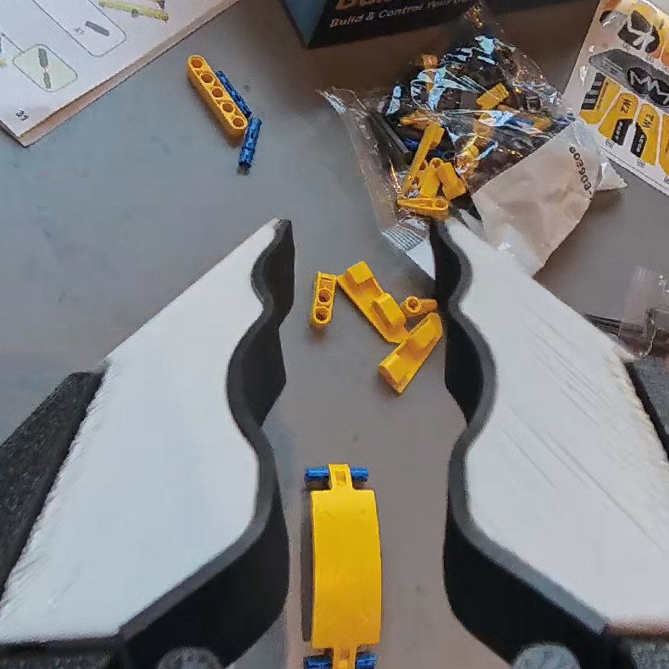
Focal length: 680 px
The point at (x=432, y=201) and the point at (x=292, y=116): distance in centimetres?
7.4 centimeters
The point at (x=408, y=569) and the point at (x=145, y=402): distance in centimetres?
19.9 centimeters
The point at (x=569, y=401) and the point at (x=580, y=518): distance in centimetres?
1.9 centimeters
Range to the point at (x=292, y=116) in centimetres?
30.7 centimeters
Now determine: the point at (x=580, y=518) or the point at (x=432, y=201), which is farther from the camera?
The point at (x=432, y=201)
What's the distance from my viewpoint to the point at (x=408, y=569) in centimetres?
26.4 centimeters
